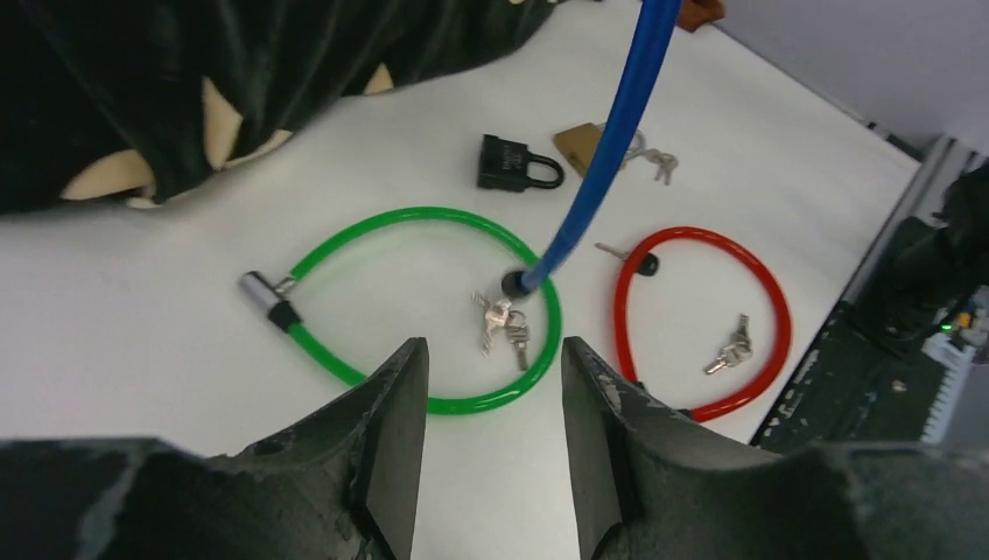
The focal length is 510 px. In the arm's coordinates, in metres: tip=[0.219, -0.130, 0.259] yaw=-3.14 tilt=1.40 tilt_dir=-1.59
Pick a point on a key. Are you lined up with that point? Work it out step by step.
Key: pixel (517, 329)
Spot straight below the gripper: (450, 477)
Gap right in the image: about 0.051 m
Gap up in the image: about 0.120 m
Image right, in the arm's axes = (cos(yaw), sin(yaw)) = (cos(-3.14), sin(-3.14)) = (-1.000, -0.002)
Image up, in the arm's axes = (-sin(yaw), cos(yaw)) = (0.002, -1.000)
Move = gap right * image right + gap up * image up = 0.051 * (-1.000, -0.002) + 0.120 * (0.002, -1.000) = (-0.051, -0.120) m
Target = tip + move = (0.219, -0.130) + (-0.051, -0.120) = (0.168, -0.250) m
Distance to move = sqrt((-0.051)^2 + (-0.120)^2) = 0.130 m
Lined up (within 0.02 m)? 0.130 >= 0.02, so no
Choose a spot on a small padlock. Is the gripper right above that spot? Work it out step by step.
Small padlock: pixel (506, 158)
Spot straight below the gripper: (450, 477)
Gap right in the image: about 0.040 m
Gap up in the image: about 0.290 m
Image right, in the arm's axes = (cos(yaw), sin(yaw)) = (cos(-3.14), sin(-3.14)) = (-1.000, -0.002)
Image up, in the arm's axes = (-sin(yaw), cos(yaw)) = (0.002, -1.000)
Move = gap right * image right + gap up * image up = 0.040 * (-1.000, -0.002) + 0.290 * (0.002, -1.000) = (-0.039, -0.290) m
Target = tip + move = (0.219, -0.130) + (-0.039, -0.290) = (0.180, -0.420) m
Distance to move = sqrt((-0.039)^2 + (-0.290)^2) = 0.293 m
Lined up (within 0.02 m)? 0.293 >= 0.02, so no
